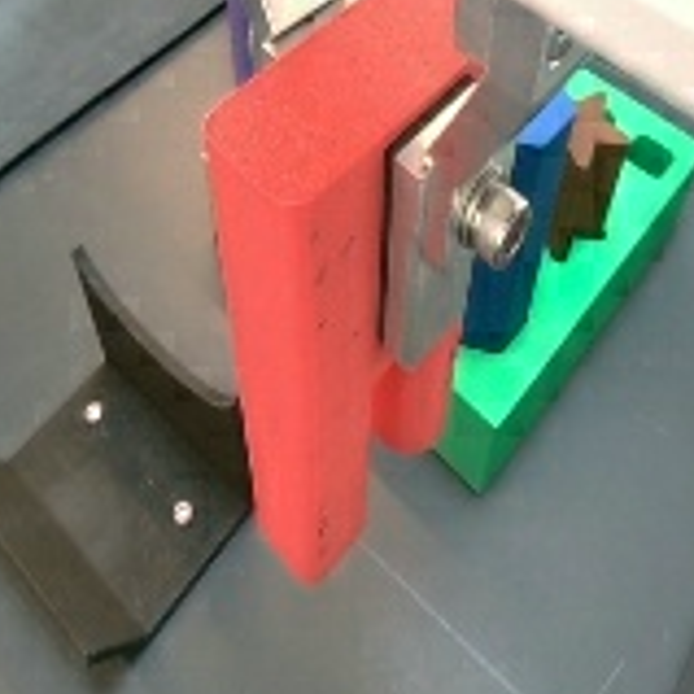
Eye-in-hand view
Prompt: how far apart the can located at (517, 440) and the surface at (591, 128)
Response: I don't see a can.

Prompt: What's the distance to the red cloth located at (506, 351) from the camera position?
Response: I'd need a view that shows the red cloth, and this one doesn't.

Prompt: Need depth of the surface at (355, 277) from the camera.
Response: Close to 12.3 centimeters.

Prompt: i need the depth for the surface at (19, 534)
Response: 32.8 centimeters or so.

